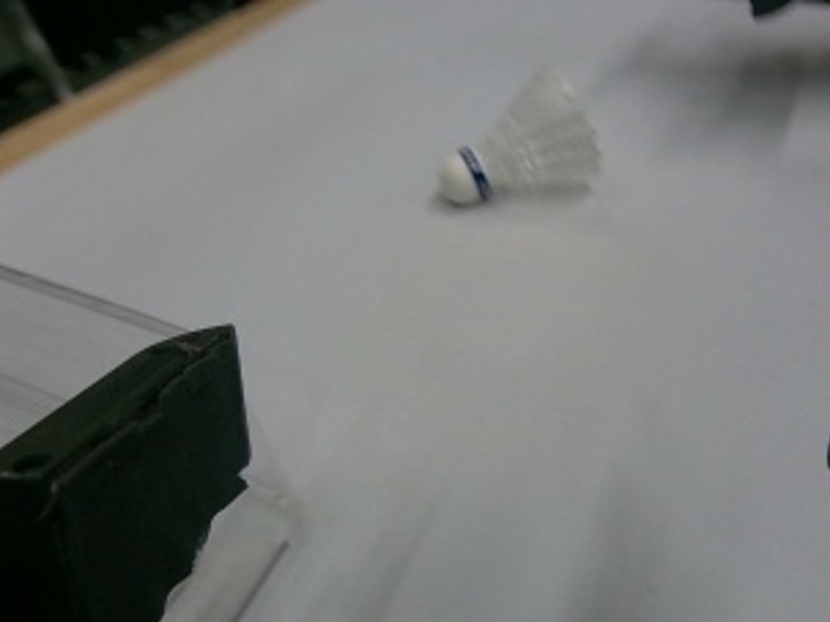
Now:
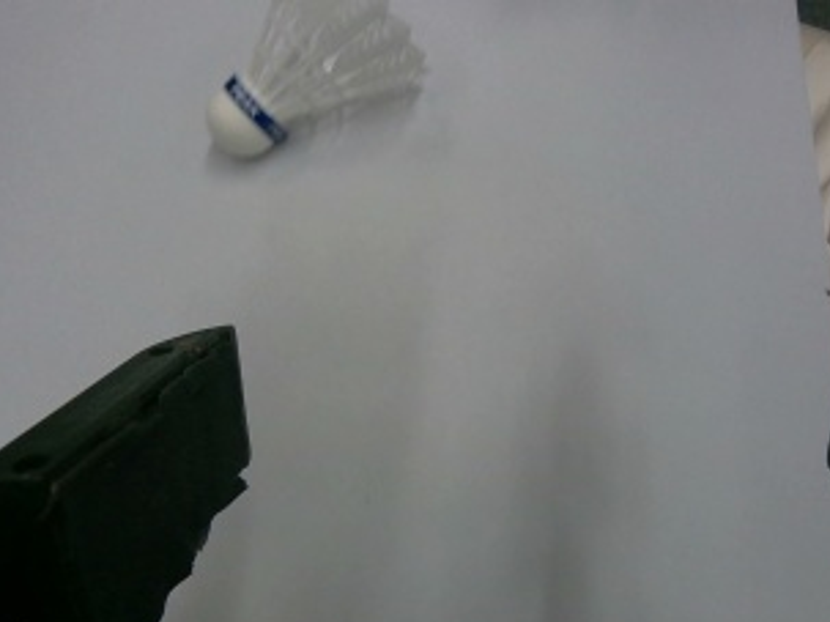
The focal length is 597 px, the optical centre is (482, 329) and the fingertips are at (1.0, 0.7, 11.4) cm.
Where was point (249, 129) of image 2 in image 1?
[468, 182]
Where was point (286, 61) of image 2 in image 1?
[503, 140]
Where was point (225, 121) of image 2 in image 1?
[453, 173]
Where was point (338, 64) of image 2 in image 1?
[539, 149]
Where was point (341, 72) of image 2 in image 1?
[540, 156]
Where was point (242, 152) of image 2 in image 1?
[456, 198]
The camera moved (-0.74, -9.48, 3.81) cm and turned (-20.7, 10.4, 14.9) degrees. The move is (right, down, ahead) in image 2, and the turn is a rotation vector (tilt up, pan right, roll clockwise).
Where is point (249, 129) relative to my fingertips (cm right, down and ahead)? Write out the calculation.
Match in image 1: (468, 182)
Lens distortion: small
Corrected for the turn = (468, 182) rotated by (20.7, -10.4, -14.9) degrees = (267, -62)
Shift in y = -62 - 129 = -191 px
Pixels from centre = -62 - 329 = -391 px
Depth = (focal length * move down - pixels from centre * move ahead) / shift = (597 * (-9.48) - (-391) * 3.81) / (-191) = (-5659.56 - (-1489.71)) / (-191) = -4169.85 / (-191) = 21.8 cm
Right of the camera = (x - centre x) * depth / focal length = (249 - 482) * 21.8 / 597 = -8.5 cm
Down from the camera = (y - centre y) * depth / focal length = (129 - 329) * 21.8 / 597 = -7.3 cm
From the fingertips = (right, down, depth) - fingertips = (-8.5, -7.3, 21.8) - (1.0, 0.7, 11.4) = (-9.5, -8.0, 10.4) cm
Is that point where the fingertips would close? no
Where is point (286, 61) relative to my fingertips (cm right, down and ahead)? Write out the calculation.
Match in image 1: (503, 140)
Lens distortion: small
Corrected for the turn = (503, 140) rotated by (20.7, -10.4, -14.9) degrees = (292, -130)
Shift in y = -130 - 61 = -191 px
Pixels from centre = -130 - 329 = -459 px
Depth = (focal length * move down - pixels from centre * move ahead) / shift = (597 * (-9.48) - (-459) * 3.81) / (-191) = (-5659.56 - (-1748.79)) / (-191) = -3910.77 / (-191) = 20.5 cm
Right of the camera = (x - centre x) * depth / focal length = (286 - 482) * 20.5 / 597 = -6.7 cm
Down from the camera = (y - centre y) * depth / focal length = (61 - 329) * 20.5 / 597 = -9.2 cm
From the fingertips = (right, down, depth) - fingertips = (-6.7, -9.2, 20.5) - (1.0, 0.7, 11.4) = (-7.7, -9.9, 9.1) cm
Is that point where the fingertips would close? no
